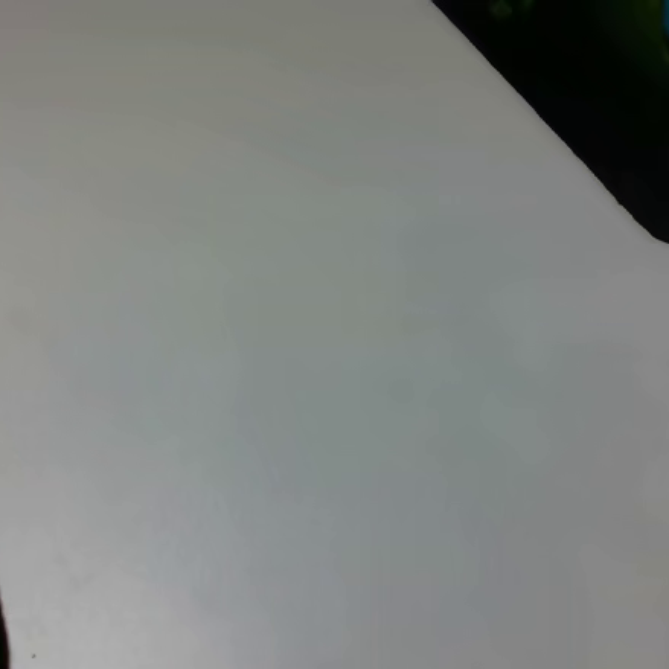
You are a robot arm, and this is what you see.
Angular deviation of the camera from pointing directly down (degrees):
34
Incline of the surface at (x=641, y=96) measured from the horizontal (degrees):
1
